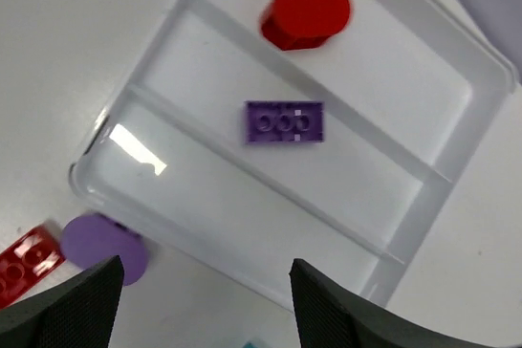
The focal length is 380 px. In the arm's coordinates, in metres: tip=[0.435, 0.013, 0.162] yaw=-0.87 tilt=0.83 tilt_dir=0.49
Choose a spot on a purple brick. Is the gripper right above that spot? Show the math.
Purple brick: pixel (272, 120)
Going straight down, the gripper lands at: (171, 227)
Offset right in the picture ≈ 0.075 m
Offset up in the picture ≈ 0.082 m
Picture right, in the arm's axes = (cos(yaw), sin(yaw)) = (cos(-0.87), sin(-0.87)) = (0.645, -0.764)
Picture up, in the arm's axes = (-sin(yaw), cos(yaw)) = (0.764, 0.645)
Move = offset right × picture right + offset up × picture up = 0.075 × (0.645, -0.764) + 0.082 × (0.764, 0.645) = (0.111, -0.004) m
Goal = tip + move = (0.435, 0.013) + (0.111, -0.004) = (0.546, 0.009) m
Length of the move = √(0.111² + (-0.004)²) = 0.111 m
Lined up (within 0.02 m)? 0.111 ≥ 0.02, so no
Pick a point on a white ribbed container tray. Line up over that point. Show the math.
White ribbed container tray: pixel (413, 88)
Going straight down, the gripper lands at: (171, 227)
Offset right in the picture ≈ 0.213 m
Offset up in the picture ≈ 0.122 m
Picture right, in the arm's axes = (cos(yaw), sin(yaw)) = (cos(-0.87), sin(-0.87)) = (0.645, -0.764)
Picture up, in the arm's axes = (-sin(yaw), cos(yaw)) = (0.764, 0.645)
Move = offset right × picture right + offset up × picture up = 0.213 × (0.645, -0.764) + 0.122 × (0.764, 0.645) = (0.231, -0.084) m
Goal = tip + move = (0.435, 0.013) + (0.231, -0.084) = (0.666, -0.071) m
Length of the move = √(0.231² + (-0.084)²) = 0.246 m
Already lined up (within 0.02 m)? 0.246 ≥ 0.02, so no
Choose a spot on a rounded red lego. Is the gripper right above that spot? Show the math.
Rounded red lego: pixel (302, 16)
Going straight down, the gripper lands at: (171, 227)
Offset right in the picture ≈ 0.091 m
Offset up in the picture ≈ 0.156 m
Picture right, in the arm's axes = (cos(yaw), sin(yaw)) = (cos(-0.87), sin(-0.87)) = (0.645, -0.764)
Picture up, in the arm's axes = (-sin(yaw), cos(yaw)) = (0.764, 0.645)
Move = offset right × picture right + offset up × picture up = 0.091 × (0.645, -0.764) + 0.156 × (0.764, 0.645) = (0.178, 0.031) m
Goal = tip + move = (0.435, 0.013) + (0.178, 0.031) = (0.613, 0.044) m
Length of the move = √(0.178² + 0.031²) = 0.181 m
Lined up (within 0.02 m)? 0.181 ≥ 0.02, so no
